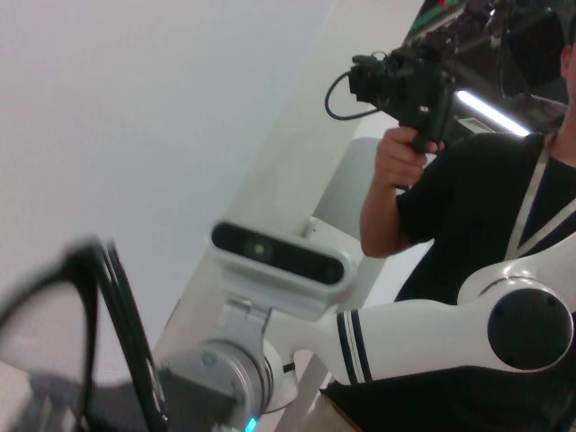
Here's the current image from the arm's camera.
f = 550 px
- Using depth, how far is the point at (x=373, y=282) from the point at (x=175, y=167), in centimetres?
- Approximately 124.2 cm.
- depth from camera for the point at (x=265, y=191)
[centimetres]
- Its depth is about 130.3 cm.
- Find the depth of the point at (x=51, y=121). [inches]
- About 24.9 in.
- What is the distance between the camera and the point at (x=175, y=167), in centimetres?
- I'd estimate 65.7 cm.
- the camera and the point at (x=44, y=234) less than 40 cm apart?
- No.
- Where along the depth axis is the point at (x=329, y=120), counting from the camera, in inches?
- Its depth is about 53.6 in.
